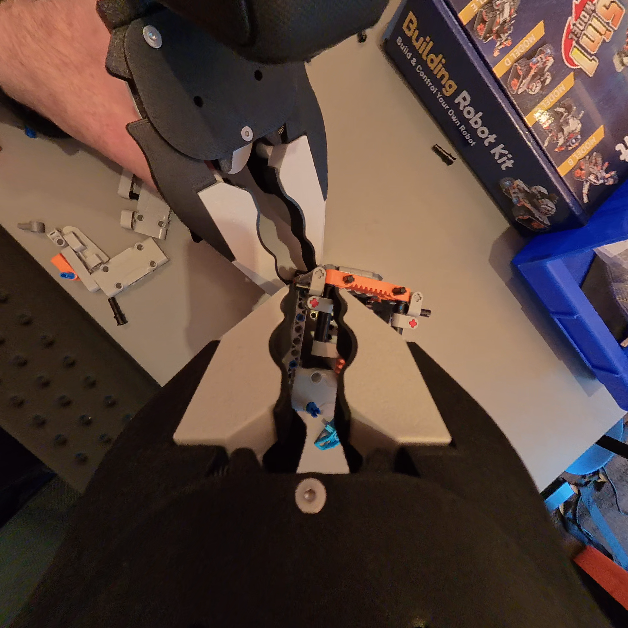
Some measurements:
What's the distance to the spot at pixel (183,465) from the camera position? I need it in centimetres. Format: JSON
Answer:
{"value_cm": 5.8}
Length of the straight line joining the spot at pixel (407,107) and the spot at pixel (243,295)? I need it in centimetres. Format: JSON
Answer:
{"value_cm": 22.9}
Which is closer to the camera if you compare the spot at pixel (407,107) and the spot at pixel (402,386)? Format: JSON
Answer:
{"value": "spot at pixel (402,386)"}
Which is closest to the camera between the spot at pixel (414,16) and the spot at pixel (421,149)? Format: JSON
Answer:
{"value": "spot at pixel (414,16)"}
